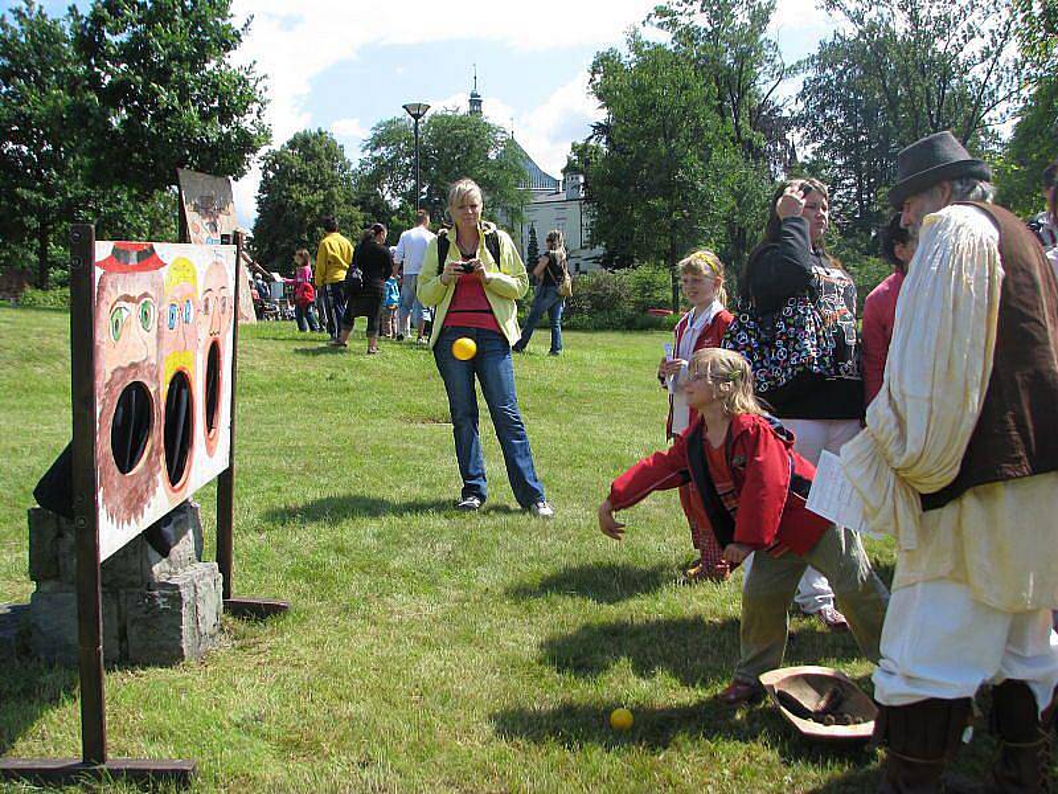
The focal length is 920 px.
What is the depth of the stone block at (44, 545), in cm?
385.7
